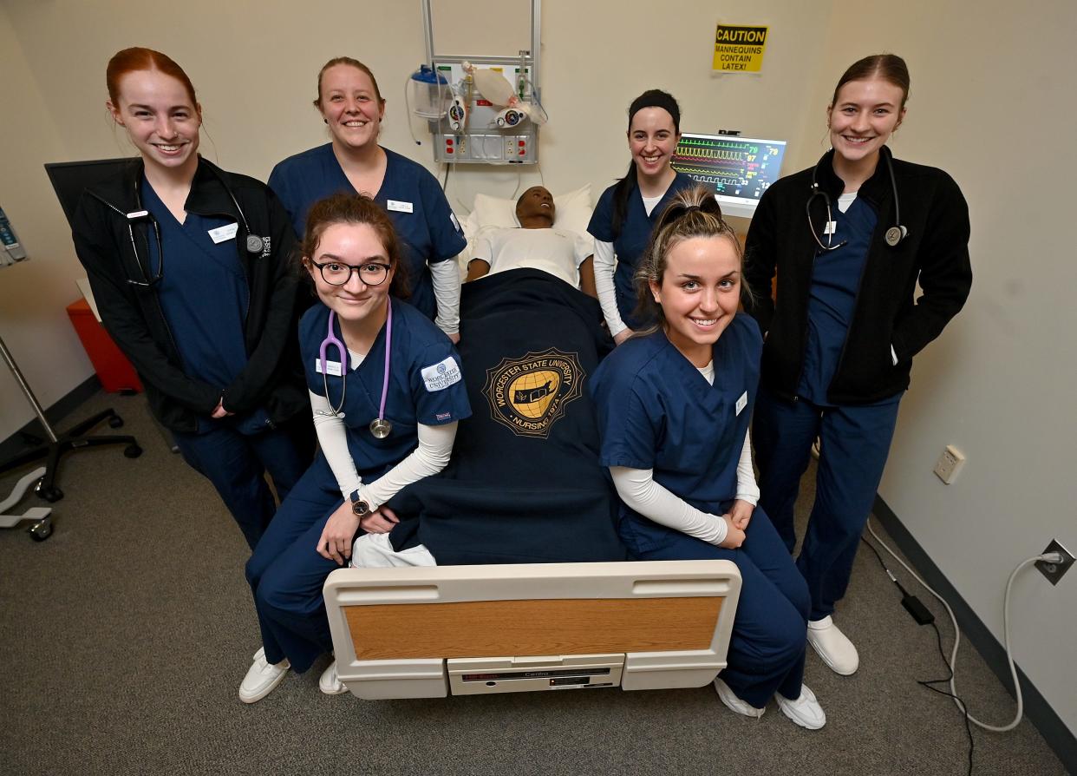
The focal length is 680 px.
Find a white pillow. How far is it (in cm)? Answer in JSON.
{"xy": [506, 215], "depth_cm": 280.0}
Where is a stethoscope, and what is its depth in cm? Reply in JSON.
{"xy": [156, 230], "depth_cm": 139.3}
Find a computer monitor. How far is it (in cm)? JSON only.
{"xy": [730, 167], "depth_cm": 250.6}
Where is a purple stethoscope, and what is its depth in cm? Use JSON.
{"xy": [332, 339], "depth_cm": 137.1}
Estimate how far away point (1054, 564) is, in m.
1.504
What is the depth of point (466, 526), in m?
1.344
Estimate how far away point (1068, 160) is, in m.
1.477
